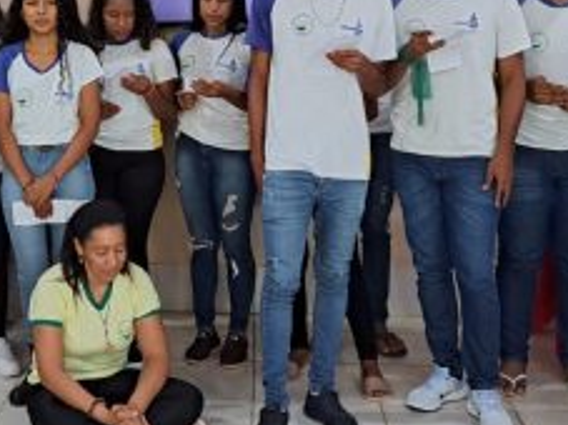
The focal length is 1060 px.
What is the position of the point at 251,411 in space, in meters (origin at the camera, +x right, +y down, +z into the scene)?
(-0.12, 0.67, 3.70)

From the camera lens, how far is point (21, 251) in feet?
12.0

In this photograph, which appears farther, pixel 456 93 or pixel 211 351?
pixel 211 351

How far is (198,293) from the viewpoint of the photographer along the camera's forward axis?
4278 mm

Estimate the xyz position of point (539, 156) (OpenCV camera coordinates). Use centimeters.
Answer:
(82, -19, 370)

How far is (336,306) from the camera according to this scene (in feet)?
11.2

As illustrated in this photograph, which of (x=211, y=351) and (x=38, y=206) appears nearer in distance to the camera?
(x=38, y=206)

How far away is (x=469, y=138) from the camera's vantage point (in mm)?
3385

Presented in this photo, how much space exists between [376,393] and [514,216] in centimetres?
76

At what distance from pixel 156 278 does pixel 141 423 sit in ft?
5.50

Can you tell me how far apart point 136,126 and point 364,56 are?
1169 millimetres

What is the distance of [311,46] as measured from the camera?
125 inches

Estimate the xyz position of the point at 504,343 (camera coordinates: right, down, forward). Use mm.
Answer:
(743, 450, 3943)

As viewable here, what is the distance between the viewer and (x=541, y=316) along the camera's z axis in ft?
14.5

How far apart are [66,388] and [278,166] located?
2.99 feet

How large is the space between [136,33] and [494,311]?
5.37 feet

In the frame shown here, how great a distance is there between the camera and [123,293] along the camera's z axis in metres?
3.22

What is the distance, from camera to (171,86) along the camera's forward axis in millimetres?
4057

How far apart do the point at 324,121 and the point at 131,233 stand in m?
1.21

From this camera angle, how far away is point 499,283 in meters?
3.87

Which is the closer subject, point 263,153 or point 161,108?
point 263,153
